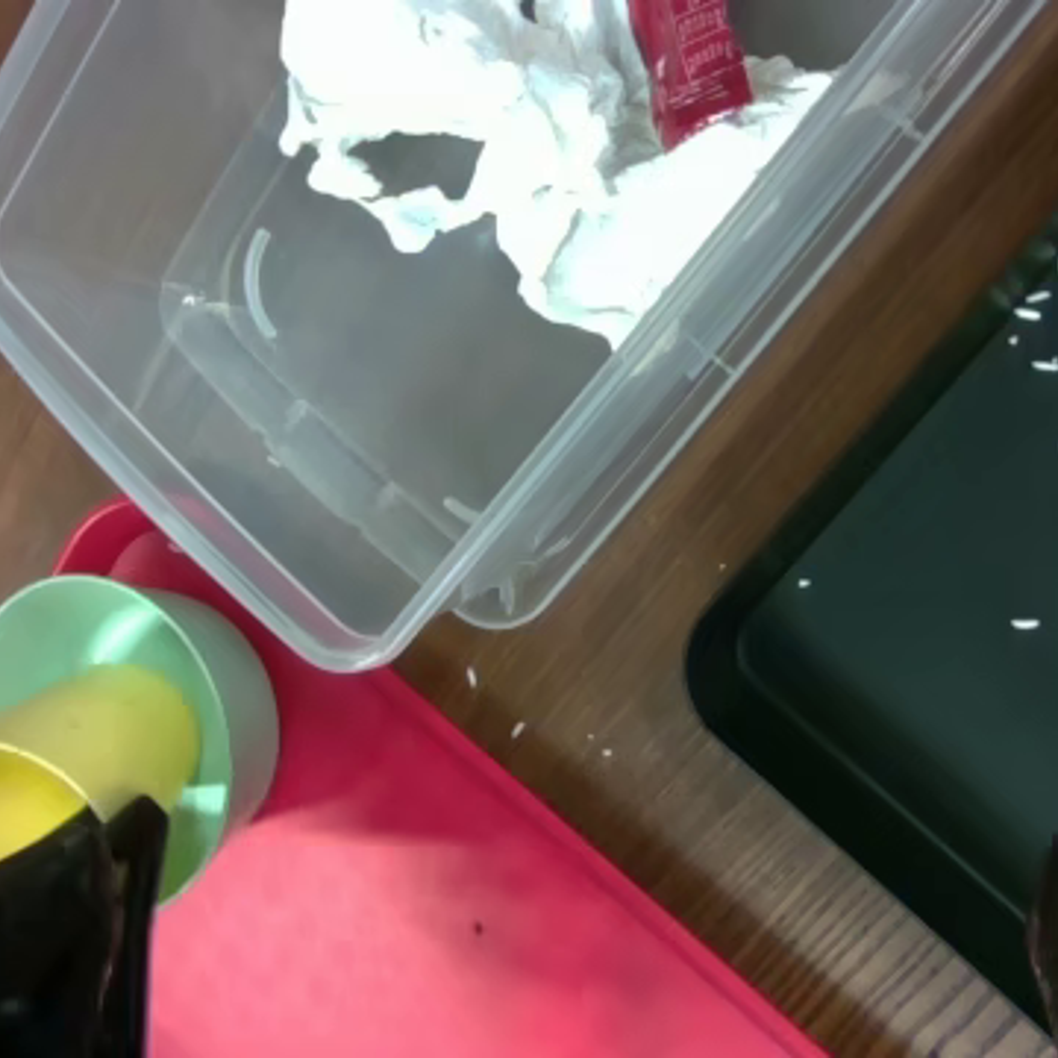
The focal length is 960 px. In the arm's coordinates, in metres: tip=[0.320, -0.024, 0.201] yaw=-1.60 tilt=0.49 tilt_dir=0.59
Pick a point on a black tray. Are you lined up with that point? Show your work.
Black tray: at (956, 736)
Where the gripper would land: (779, 617)
Offset right in the image ≈ 0.052 m
Offset up in the image ≈ -0.033 m
Image right, in the arm's axes = (cos(yaw), sin(yaw)) = (cos(-1.60), sin(-1.60)) = (-0.029, -1.000)
Image up, in the arm's axes = (-sin(yaw), cos(yaw)) = (1.000, -0.029)
Move = offset right × image right + offset up × image up = 0.052 × (-0.029, -1.000) + (-0.033) × (1.000, -0.029) = (-0.035, -0.051) m
Goal = tip + move = (0.320, -0.024) + (-0.035, -0.051) = (0.285, -0.075) m
Length of the move = √((-0.035)² + (-0.051)²) = 0.062 m
Lined up (within 0.02 m)? 0.062 ≥ 0.02, so no
